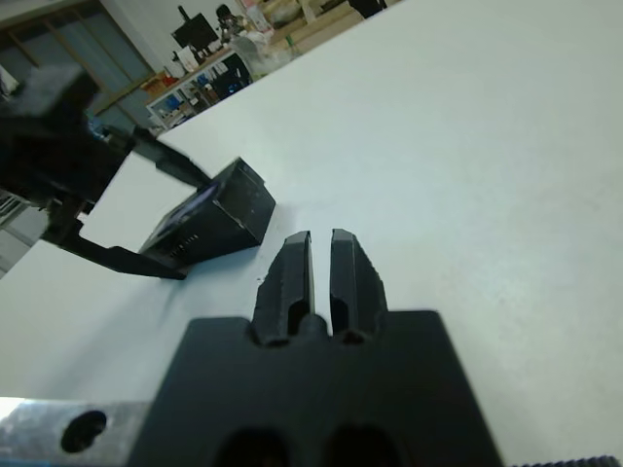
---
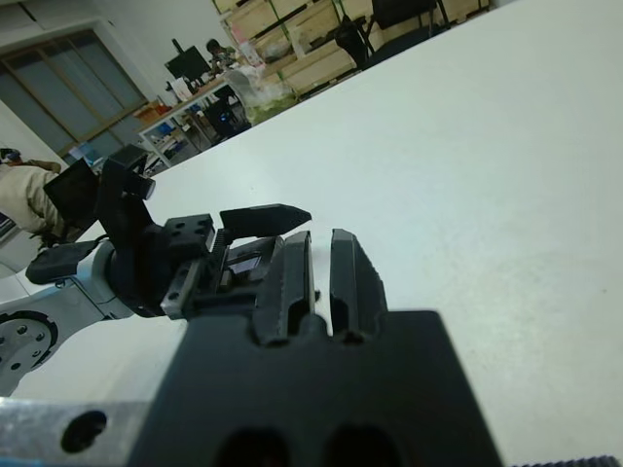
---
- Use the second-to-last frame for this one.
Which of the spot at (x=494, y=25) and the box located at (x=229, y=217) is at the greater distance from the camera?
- the spot at (x=494, y=25)
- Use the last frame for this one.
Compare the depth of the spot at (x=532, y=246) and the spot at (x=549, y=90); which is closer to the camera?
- the spot at (x=532, y=246)
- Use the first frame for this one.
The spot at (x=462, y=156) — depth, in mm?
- 168 millimetres
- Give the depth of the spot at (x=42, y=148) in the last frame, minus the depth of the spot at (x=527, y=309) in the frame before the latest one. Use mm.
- 2543 millimetres
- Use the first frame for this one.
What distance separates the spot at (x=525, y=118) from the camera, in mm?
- 164 millimetres
